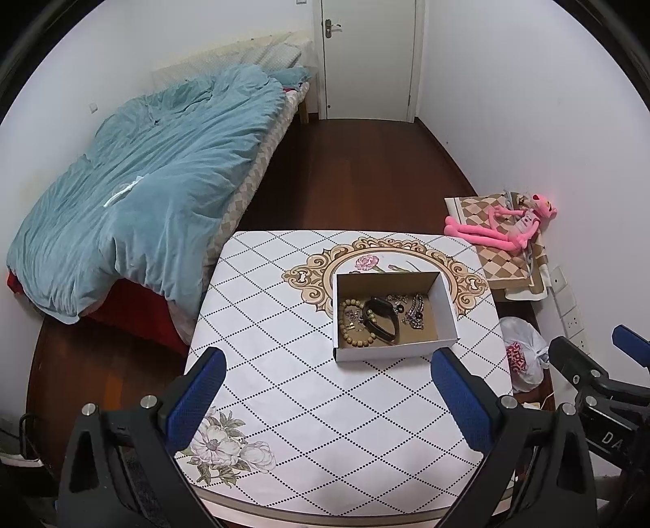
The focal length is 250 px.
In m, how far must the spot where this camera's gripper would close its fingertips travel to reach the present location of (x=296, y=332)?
0.28

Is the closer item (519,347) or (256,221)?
(519,347)

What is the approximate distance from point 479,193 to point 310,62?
65.45 inches

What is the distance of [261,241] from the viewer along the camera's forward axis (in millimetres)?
524

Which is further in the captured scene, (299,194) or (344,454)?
(299,194)

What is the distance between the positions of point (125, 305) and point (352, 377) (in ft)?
1.88

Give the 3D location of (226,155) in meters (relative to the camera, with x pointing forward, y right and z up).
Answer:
(0.567, -0.266, 0.319)

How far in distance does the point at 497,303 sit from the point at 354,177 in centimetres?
107.2

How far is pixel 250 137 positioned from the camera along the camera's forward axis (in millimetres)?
679

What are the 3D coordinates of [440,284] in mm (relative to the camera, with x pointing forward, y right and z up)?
(373, 183, -13)

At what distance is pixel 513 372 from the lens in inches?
23.65

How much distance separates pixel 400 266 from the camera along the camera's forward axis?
473 mm

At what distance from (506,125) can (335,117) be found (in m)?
1.69

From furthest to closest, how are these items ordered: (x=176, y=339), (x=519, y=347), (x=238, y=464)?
(x=519, y=347), (x=176, y=339), (x=238, y=464)

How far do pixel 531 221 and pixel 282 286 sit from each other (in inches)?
34.97

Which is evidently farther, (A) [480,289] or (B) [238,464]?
(A) [480,289]

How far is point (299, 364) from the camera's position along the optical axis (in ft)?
1.21

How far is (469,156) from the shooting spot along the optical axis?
4.025ft

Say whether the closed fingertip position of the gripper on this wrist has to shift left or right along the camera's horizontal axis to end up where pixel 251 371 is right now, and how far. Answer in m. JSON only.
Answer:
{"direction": "left", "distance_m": 0.120}

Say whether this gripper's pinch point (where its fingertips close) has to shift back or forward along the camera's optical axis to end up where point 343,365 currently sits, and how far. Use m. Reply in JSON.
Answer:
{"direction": "forward", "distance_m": 0.237}

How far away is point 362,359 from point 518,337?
0.68m

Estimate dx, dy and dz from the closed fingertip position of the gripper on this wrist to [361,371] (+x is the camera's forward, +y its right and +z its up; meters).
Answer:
(0.230, 0.053, -0.111)

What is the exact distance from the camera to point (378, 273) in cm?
38.1

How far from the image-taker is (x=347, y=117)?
2051mm

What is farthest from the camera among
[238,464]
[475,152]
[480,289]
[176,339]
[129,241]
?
[475,152]

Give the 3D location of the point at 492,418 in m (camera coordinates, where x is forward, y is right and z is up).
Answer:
(0.059, 0.055, -0.047)

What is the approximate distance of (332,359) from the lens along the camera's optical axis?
1.225 feet
